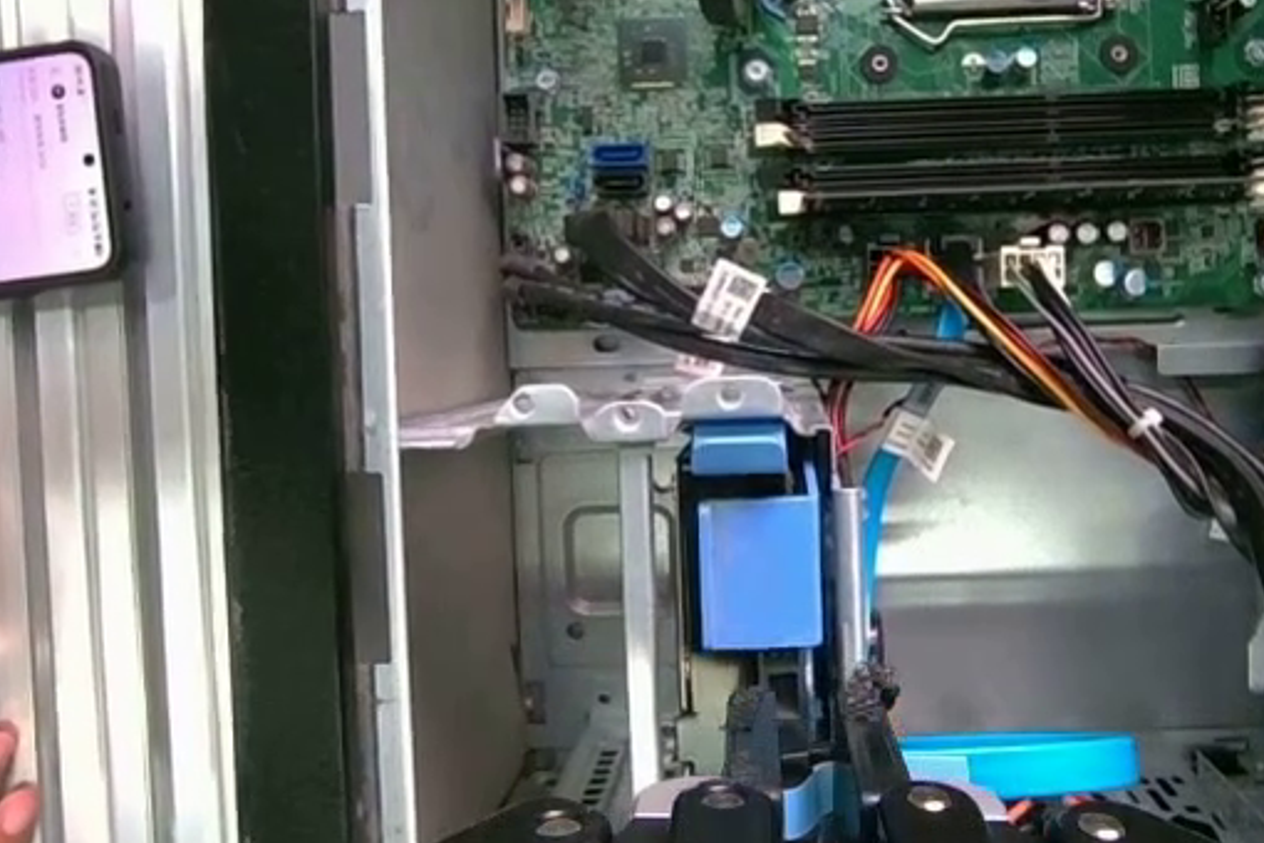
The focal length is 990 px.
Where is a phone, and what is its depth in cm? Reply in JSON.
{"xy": [40, 110], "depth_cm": 32.1}
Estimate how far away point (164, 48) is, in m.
0.332
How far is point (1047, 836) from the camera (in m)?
0.103
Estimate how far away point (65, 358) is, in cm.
33.7
